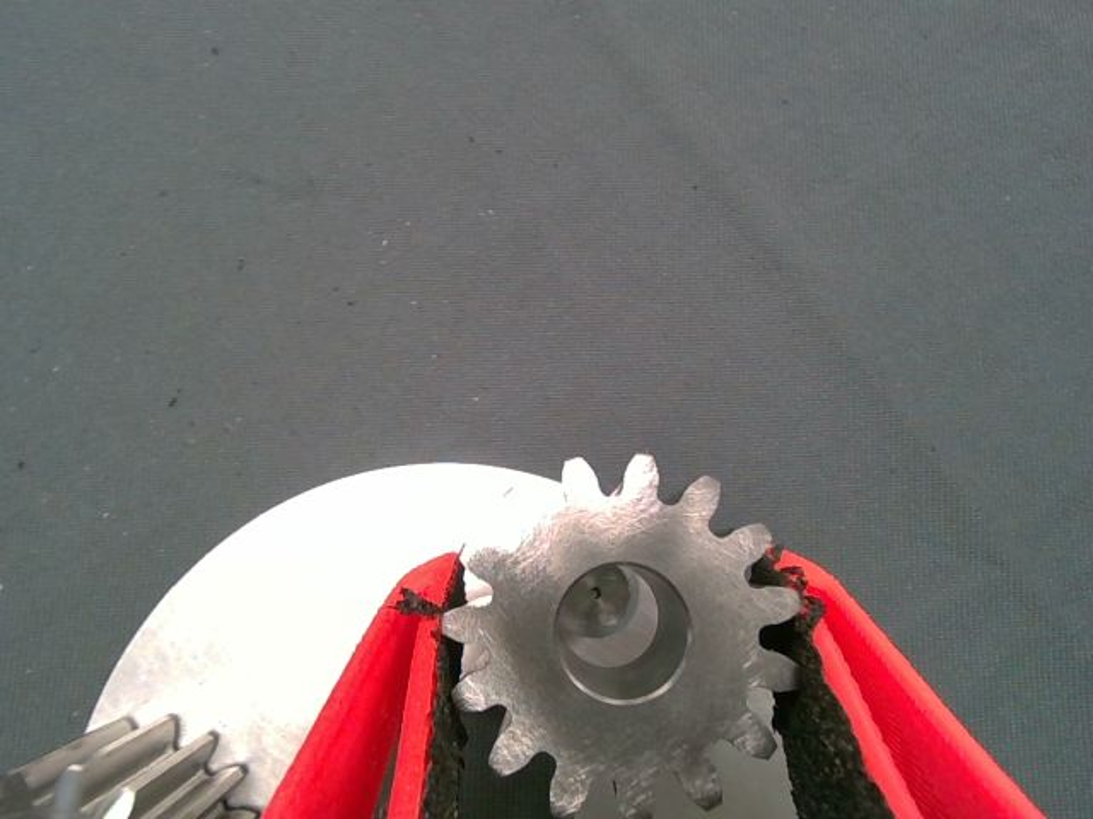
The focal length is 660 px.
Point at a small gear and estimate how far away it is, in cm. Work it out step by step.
Position in the image: (612, 644)
Edges: (500, 772), (751, 526)
Span in pixels = sqrt((751 - 500)**2 + (772 - 526)**2) = 351 px
Physical span ~ 3.9 cm
Distance = focal length * physical span / span in pixels = 660 * 3.9 / 351 = 7.3 cm
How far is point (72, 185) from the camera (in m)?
0.142
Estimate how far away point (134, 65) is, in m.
0.146
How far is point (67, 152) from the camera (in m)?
0.143
